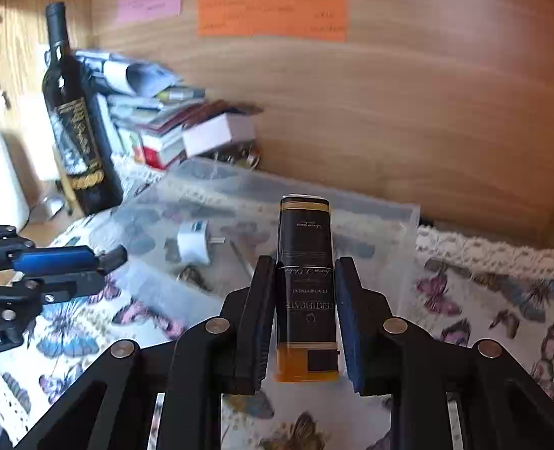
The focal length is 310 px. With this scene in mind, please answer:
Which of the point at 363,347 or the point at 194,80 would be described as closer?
the point at 363,347

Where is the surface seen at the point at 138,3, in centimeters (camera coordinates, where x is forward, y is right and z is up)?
(36.1, -22.9, 33.6)

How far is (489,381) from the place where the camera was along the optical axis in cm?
5.3

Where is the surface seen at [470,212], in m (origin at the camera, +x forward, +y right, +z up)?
(0.354, 0.254, 0.010)

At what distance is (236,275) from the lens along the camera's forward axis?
0.998 ft

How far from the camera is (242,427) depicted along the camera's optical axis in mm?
190

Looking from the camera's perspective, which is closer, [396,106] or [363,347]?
[363,347]

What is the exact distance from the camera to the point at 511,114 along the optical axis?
0.852ft

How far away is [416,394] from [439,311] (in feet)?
0.779

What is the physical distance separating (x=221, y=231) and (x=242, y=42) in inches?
9.43

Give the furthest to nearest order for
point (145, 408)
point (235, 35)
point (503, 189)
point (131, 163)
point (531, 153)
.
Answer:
1. point (131, 163)
2. point (235, 35)
3. point (503, 189)
4. point (531, 153)
5. point (145, 408)

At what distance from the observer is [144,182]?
0.400 m

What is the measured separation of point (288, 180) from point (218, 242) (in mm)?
105

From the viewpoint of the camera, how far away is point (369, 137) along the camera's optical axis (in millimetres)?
359

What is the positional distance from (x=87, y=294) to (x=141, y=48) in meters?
0.424

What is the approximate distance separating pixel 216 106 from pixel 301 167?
14.3 centimetres

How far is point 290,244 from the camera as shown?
0.126 m

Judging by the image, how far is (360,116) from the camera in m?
0.348

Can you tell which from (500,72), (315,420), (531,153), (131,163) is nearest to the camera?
(315,420)

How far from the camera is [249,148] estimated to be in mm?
407

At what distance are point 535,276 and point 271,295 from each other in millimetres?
322

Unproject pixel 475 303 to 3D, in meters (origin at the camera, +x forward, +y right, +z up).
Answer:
(0.255, 0.192, -0.083)

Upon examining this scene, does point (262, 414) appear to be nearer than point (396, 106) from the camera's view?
Yes
